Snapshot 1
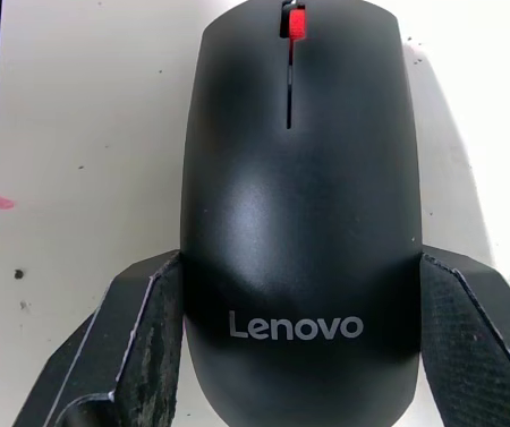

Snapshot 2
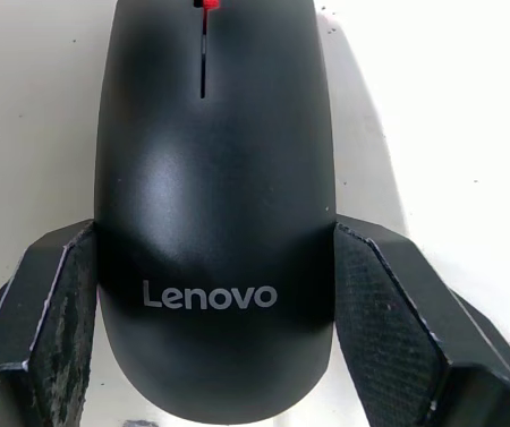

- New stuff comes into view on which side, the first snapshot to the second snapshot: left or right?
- right
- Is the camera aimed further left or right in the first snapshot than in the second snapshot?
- left
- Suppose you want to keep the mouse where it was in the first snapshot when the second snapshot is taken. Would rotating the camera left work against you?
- no
